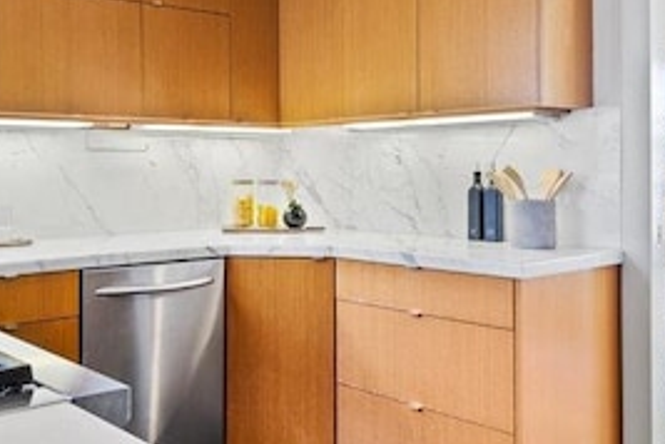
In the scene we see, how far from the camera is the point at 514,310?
255 centimetres

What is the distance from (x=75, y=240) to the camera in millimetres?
3121

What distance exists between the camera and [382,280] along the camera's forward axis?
287 centimetres

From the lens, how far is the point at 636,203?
2933 mm

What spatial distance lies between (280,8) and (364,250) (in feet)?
4.46

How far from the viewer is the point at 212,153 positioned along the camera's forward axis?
3.74 meters

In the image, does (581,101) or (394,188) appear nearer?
(581,101)

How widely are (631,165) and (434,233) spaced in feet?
2.67

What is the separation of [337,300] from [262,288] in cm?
27

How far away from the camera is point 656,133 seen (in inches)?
114

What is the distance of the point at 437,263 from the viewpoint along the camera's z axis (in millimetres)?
2687

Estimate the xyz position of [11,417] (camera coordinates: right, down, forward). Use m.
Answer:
(-0.34, 0.21, 0.84)

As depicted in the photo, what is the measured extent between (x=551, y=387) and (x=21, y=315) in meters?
1.63

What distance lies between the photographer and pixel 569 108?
2.95 meters

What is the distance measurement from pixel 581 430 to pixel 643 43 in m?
1.26

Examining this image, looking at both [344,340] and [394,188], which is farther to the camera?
[394,188]

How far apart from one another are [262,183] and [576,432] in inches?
65.3

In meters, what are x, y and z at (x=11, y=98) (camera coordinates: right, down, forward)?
(-1.13, -0.44, 2.80)

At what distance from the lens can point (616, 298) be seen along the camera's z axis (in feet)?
9.75

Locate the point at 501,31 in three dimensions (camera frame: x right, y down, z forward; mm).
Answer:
(546, -634, 2908)
